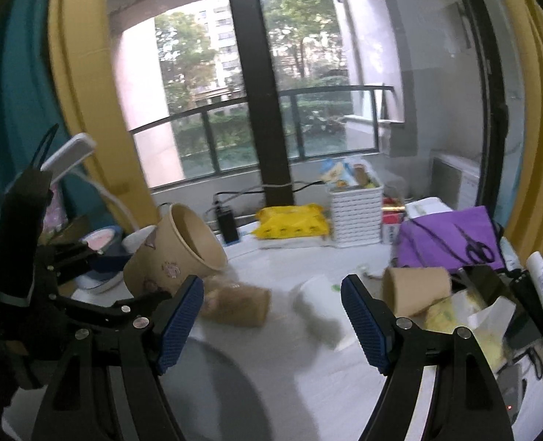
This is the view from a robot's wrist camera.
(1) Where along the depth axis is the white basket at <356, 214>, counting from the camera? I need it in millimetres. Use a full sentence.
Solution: The scene depth at the white basket at <356, 214> is 379 millimetres.
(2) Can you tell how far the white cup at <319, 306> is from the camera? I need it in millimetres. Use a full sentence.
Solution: In this image, the depth of the white cup at <319, 306> is roughly 245 millimetres.
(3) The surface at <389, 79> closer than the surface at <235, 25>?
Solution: No.
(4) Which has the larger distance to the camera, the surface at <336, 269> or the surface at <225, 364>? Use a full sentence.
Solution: Of the surface at <336, 269> and the surface at <225, 364>, the more distant from the viewpoint is the surface at <336, 269>.
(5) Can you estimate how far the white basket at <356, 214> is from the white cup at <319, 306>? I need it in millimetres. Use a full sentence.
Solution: The segment joining the white cup at <319, 306> and the white basket at <356, 214> has a length of 197 millimetres.
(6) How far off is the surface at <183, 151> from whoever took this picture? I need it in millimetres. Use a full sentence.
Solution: In camera coordinates, the surface at <183, 151> has a depth of 537 millimetres.
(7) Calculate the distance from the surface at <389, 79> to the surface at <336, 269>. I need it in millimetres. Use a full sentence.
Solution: The straight-line distance between the surface at <389, 79> and the surface at <336, 269> is 530 millimetres.
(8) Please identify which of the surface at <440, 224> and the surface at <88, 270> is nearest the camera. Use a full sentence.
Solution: In this photo, of the surface at <440, 224> and the surface at <88, 270>, the one closer to the camera is the surface at <88, 270>.
